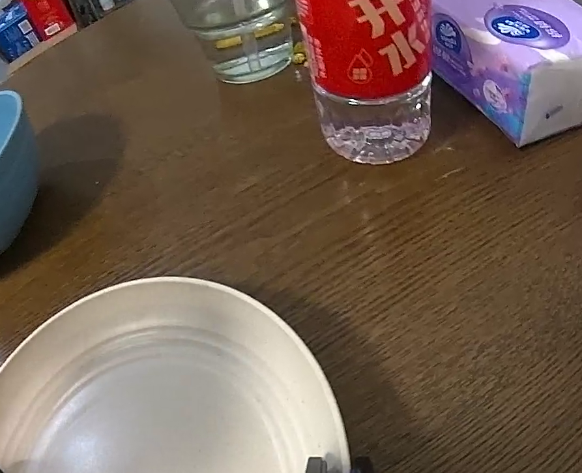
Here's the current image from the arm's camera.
pixel (18, 164) depth (from camera)	269 millimeters
closer: pixel (156, 36) or pixel (31, 55)	Pixel (156, 36)
closer to viewer pixel (407, 71) vs pixel (291, 386)	Pixel (291, 386)
depth reading for pixel (455, 190)	246 millimeters
